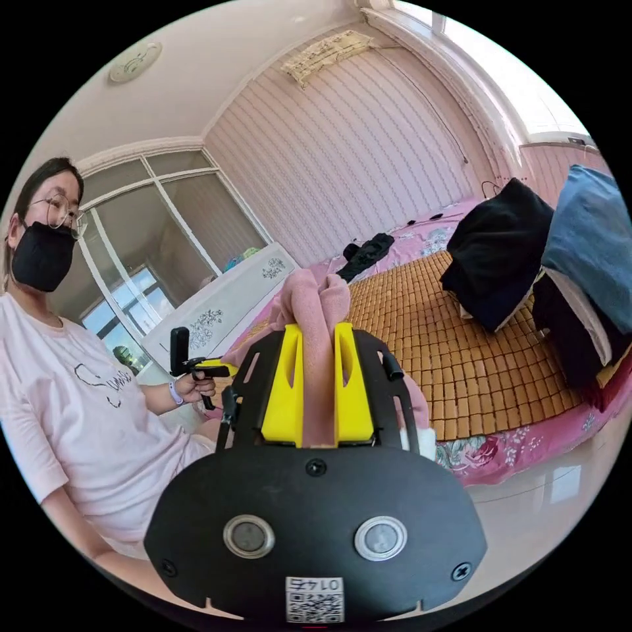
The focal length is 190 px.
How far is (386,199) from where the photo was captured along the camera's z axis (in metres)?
1.399

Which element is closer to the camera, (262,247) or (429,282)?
(429,282)

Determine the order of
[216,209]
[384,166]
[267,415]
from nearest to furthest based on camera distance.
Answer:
[267,415] < [384,166] < [216,209]

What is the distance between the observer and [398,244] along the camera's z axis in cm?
106.5

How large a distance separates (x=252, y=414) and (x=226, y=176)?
2.637 meters

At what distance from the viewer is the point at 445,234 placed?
0.805 meters

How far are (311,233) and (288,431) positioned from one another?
6.792ft

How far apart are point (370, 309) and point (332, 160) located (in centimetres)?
156.5

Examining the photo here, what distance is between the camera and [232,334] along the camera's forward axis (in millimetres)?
1358

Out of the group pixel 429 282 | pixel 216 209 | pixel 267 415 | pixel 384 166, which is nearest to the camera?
pixel 267 415

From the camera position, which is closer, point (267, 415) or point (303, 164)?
point (267, 415)

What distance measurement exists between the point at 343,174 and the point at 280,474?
195.3 cm

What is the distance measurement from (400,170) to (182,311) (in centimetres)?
211.2

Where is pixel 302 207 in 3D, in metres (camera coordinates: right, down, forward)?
(-0.109, -1.189, 1.713)

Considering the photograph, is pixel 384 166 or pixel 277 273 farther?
pixel 277 273

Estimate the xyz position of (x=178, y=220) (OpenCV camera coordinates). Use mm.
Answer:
(-1234, -923, 1271)

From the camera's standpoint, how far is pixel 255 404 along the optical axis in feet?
0.221

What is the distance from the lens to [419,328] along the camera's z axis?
454 millimetres

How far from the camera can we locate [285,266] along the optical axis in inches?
77.37

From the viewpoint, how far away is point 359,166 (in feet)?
4.198

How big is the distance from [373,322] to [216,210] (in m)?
2.043

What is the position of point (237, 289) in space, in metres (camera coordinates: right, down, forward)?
(-0.640, -0.267, 1.488)

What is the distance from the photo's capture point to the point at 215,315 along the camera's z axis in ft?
4.279
